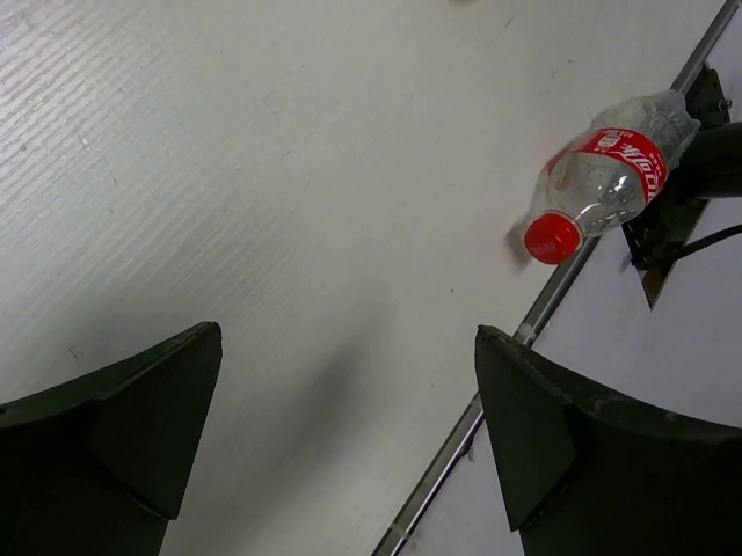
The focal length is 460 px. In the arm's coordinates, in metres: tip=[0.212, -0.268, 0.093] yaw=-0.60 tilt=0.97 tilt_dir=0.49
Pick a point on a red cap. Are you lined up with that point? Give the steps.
Red cap: at (552, 238)
Going straight down, the gripper lands at: (258, 308)
Offset right in the image ≈ 0.171 m
Offset up in the image ≈ 0.036 m
Image right, in the arm's axes = (cos(yaw), sin(yaw)) = (cos(-0.60), sin(-0.60)) = (0.825, -0.565)
Image up, in the arm's axes = (-sin(yaw), cos(yaw)) = (0.565, 0.825)
Move = offset right · image right + offset up · image up = 0.171 · (0.825, -0.565) + 0.036 · (0.565, 0.825) = (0.161, -0.067) m
Goal = tip + move = (0.212, -0.268) + (0.161, -0.067) = (0.373, -0.335) m
Distance to move = √(0.161² + (-0.067)²) = 0.174 m
Lined up (within 0.02 m)? 0.174 ≥ 0.02, so no
